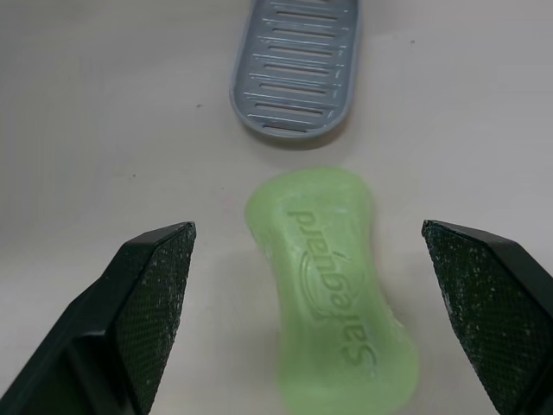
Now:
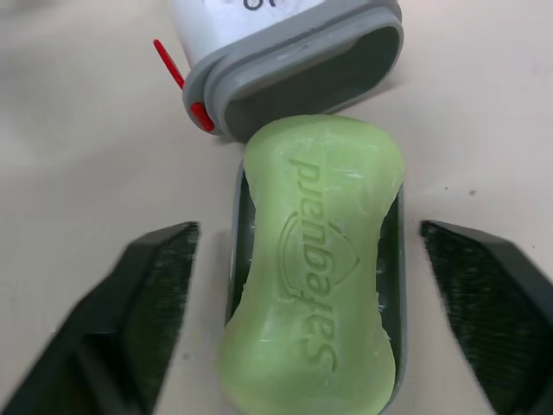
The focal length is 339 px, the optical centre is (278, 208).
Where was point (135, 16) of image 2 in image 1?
out of view
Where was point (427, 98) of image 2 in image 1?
out of view
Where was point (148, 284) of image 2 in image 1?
on the gripper
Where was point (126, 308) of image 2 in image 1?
on the gripper
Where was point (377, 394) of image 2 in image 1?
moved
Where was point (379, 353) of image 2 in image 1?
moved
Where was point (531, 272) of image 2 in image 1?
on the gripper
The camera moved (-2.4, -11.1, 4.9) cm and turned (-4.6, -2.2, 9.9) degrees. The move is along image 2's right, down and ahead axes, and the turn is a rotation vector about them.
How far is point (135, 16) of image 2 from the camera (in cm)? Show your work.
Same point in image 1: out of view, so can't triangulate
Depth ≈ 14.6 cm
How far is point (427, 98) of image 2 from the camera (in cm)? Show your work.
Same point in image 1: out of view, so can't triangulate
Depth ≈ 12.4 cm
